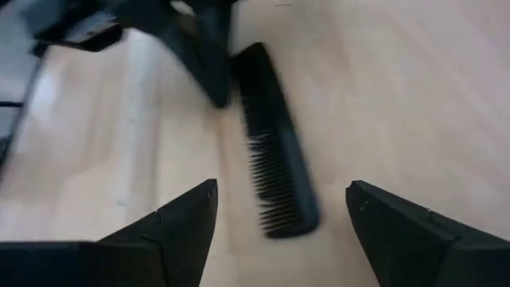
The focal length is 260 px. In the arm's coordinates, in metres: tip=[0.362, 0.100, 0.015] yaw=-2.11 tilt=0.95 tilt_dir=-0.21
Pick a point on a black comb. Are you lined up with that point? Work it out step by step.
Black comb: pixel (289, 214)
Going straight down, the gripper lands at: (295, 202)
Error right in the image ≈ -0.002 m
Error up in the image ≈ -0.006 m
Image right, in the arm's axes = (cos(yaw), sin(yaw)) = (cos(-2.11), sin(-2.11)) = (-0.513, -0.858)
Image up, in the arm's axes = (-sin(yaw), cos(yaw)) = (0.858, -0.513)
Move = error right * image right + error up * image up = -0.002 * (-0.513, -0.858) + (-0.006) * (0.858, -0.513) = (-0.004, 0.005) m
Goal = tip + move = (0.362, 0.100) + (-0.004, 0.005) = (0.358, 0.105) m
Length of the move = sqrt((-0.004)^2 + 0.005^2) = 0.006 m
Lined up (within 0.02 m)? 0.006 < 0.02, so yes
